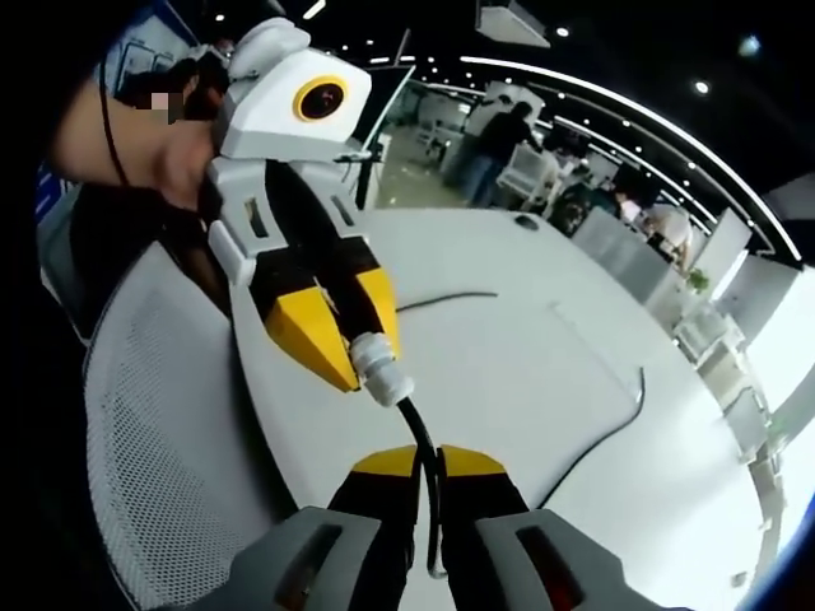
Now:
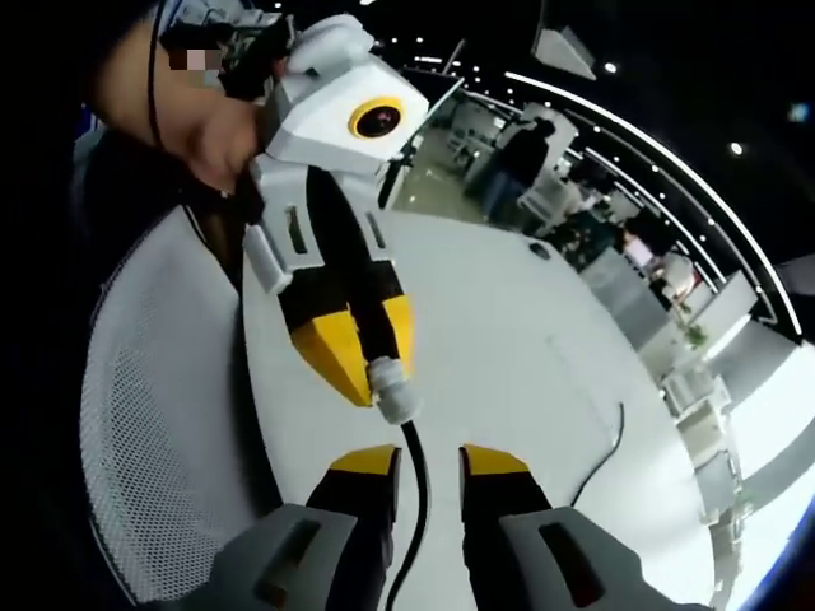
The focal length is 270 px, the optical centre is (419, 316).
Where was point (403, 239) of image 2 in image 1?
[384, 234]
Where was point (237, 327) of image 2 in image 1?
[232, 350]
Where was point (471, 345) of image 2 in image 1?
[471, 325]
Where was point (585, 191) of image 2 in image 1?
[561, 158]
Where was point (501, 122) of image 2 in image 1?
[466, 107]
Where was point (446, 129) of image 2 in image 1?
[413, 125]
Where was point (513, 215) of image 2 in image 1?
[497, 197]
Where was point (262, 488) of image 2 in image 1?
[279, 503]
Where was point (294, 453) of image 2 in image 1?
[306, 463]
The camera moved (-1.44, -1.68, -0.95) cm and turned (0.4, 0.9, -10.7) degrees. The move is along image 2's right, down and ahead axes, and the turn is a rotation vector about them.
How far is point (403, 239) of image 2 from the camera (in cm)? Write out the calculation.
Match in image 1: (384, 234)
Lens distortion: small
Corrected for the turn = (384, 234) rotated by (-0.4, -0.9, 10.7) degrees = (395, 230)
Parallax in y = 230 − 239 = -9 px, too small to triangulate
Depth by eye ≈ 58.2 cm
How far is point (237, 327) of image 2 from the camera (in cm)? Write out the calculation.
Match in image 1: (232, 350)
Lens distortion: too large to triangulate
Depth by eye ≈ 29.9 cm
